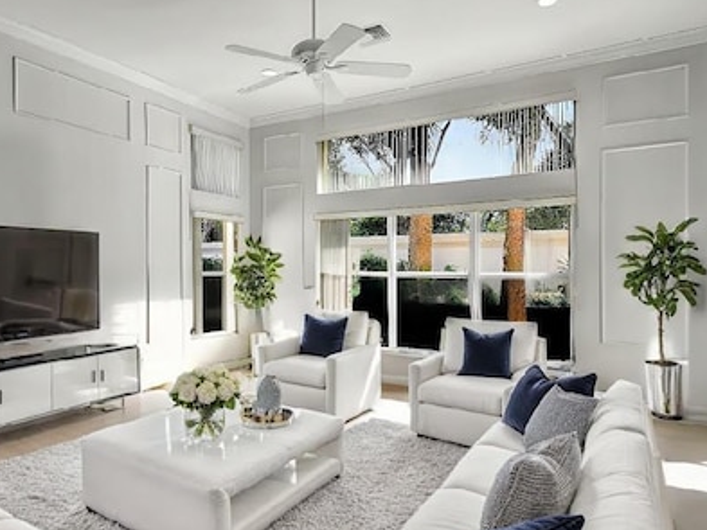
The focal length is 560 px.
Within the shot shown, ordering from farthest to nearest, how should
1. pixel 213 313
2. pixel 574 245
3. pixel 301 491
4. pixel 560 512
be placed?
pixel 213 313 > pixel 574 245 > pixel 301 491 > pixel 560 512

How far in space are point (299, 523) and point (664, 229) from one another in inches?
137

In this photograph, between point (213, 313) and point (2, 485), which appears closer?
point (2, 485)

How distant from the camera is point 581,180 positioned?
491 centimetres

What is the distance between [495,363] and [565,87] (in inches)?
101

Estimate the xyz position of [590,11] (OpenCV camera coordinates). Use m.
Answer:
(1.61, -1.73, 4.05)

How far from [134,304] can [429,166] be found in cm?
316

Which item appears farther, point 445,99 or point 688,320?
point 445,99

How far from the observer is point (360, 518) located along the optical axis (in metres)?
2.53

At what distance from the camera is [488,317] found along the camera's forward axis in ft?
17.6

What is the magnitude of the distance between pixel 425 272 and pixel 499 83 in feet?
6.17

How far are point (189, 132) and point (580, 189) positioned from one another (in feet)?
12.3

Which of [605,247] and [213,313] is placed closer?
[605,247]

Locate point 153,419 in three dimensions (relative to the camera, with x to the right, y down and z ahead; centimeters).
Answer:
(-105, 81, 281)

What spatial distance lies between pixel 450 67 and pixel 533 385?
10.6 feet

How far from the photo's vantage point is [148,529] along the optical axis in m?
2.25

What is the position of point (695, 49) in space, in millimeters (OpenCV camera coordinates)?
(2552, -1617, 4504)

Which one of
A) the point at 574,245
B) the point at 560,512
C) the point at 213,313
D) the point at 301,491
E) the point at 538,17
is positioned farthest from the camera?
the point at 213,313

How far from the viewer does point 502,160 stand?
5.35 meters

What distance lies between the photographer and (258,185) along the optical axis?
6.58 metres

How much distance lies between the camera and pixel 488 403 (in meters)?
3.57

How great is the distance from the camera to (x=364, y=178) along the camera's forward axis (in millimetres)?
6068

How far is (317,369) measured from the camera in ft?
14.1
